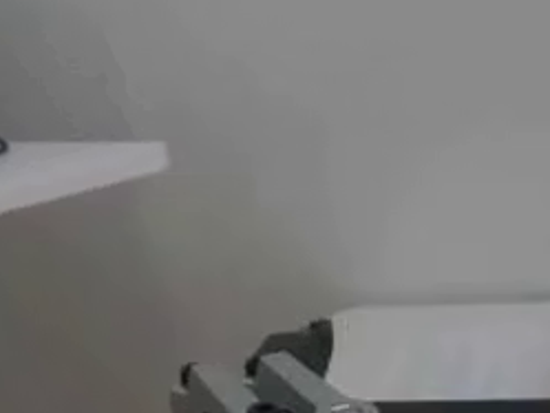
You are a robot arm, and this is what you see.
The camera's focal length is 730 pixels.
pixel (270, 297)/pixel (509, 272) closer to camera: pixel (509, 272)
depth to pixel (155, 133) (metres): 0.803
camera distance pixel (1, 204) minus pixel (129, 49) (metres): -0.338
